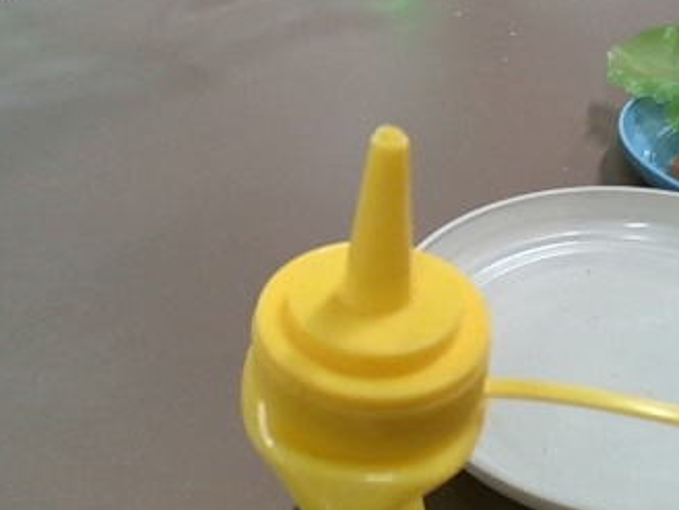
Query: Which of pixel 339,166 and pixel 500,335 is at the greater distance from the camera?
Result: pixel 339,166
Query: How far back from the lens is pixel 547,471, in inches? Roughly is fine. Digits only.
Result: 10
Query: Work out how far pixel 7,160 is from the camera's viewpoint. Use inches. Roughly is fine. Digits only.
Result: 21
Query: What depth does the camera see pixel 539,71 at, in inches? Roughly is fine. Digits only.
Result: 23
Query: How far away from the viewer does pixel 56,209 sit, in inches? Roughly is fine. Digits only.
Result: 19
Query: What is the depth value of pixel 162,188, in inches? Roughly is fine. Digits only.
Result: 19
